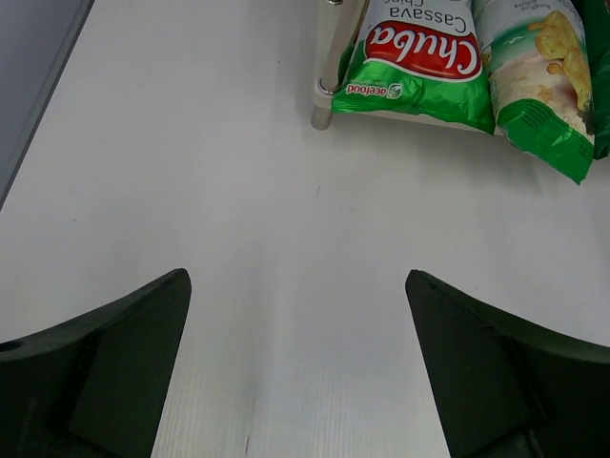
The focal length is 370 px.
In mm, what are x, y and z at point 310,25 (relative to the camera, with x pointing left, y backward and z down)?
(-6, -561, -315)

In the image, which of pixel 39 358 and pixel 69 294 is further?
pixel 69 294

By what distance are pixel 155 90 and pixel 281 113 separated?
0.162 meters

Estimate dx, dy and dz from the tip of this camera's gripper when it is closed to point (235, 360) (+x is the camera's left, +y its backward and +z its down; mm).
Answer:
(67, -211, 105)

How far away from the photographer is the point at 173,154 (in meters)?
0.438

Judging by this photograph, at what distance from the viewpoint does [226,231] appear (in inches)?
16.16

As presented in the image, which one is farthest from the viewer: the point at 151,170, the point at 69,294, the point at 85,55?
the point at 85,55

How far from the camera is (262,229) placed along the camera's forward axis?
41.8cm

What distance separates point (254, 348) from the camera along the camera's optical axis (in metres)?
0.367

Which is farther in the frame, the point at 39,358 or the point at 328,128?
the point at 328,128

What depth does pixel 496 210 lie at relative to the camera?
0.480 m

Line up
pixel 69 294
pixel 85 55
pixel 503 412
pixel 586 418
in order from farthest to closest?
1. pixel 85 55
2. pixel 69 294
3. pixel 503 412
4. pixel 586 418

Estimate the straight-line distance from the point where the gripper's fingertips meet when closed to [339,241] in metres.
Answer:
0.281

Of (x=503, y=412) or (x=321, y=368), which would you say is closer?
(x=503, y=412)

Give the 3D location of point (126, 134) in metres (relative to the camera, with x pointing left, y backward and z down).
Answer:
(0.214, -0.438, -0.117)

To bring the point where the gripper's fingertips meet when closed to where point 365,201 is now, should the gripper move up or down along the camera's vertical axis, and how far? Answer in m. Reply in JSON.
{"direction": "up", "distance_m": 0.057}

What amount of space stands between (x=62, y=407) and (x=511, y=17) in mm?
512

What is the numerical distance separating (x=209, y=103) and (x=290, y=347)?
1.044 feet

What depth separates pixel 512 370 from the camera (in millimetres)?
77

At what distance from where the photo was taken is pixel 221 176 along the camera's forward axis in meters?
0.436

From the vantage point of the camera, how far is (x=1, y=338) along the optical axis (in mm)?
335

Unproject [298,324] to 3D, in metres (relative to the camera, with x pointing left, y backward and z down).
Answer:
(0.008, -0.383, 0.095)

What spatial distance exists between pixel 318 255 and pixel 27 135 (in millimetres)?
369

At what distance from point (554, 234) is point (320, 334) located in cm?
33.9

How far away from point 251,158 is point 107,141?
0.168 m

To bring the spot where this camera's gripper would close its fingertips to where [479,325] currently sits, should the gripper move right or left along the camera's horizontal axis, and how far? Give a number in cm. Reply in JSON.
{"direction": "right", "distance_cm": 4.5}

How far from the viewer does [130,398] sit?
97 millimetres
